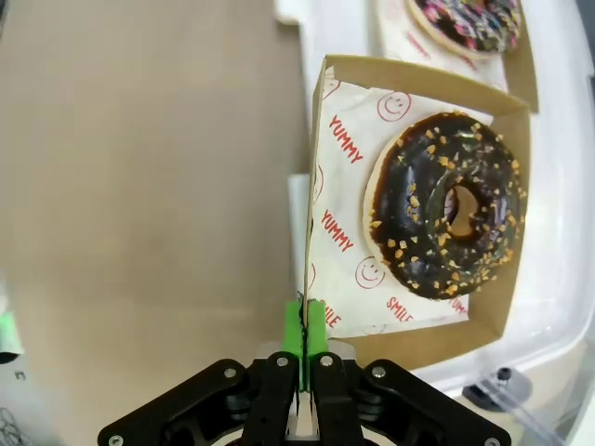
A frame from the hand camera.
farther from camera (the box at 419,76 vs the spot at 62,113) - The spot at 62,113
